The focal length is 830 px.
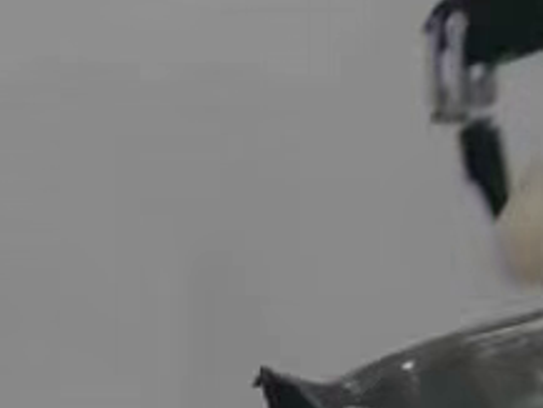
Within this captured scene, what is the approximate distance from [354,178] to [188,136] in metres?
0.15

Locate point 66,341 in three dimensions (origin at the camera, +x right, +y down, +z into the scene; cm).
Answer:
(-15.9, 10.7, 62.3)

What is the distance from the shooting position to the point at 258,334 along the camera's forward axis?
69.0cm

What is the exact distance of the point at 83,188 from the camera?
0.65 m

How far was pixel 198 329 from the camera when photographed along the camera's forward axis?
0.67 meters

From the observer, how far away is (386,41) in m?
0.79

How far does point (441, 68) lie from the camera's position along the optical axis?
1.409ft

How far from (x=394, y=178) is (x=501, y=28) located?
35.8 cm

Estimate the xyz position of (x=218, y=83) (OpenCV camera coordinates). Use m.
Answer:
(-0.047, -0.102, 0.709)

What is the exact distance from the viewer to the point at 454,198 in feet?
2.58

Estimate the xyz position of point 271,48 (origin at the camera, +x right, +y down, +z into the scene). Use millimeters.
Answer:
(-4, -135, 735)

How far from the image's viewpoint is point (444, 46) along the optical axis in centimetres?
43.0

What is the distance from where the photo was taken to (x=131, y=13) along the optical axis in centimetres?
68.4

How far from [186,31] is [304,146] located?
14.1 centimetres

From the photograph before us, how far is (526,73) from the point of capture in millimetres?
843

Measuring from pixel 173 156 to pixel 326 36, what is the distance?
7.24 inches
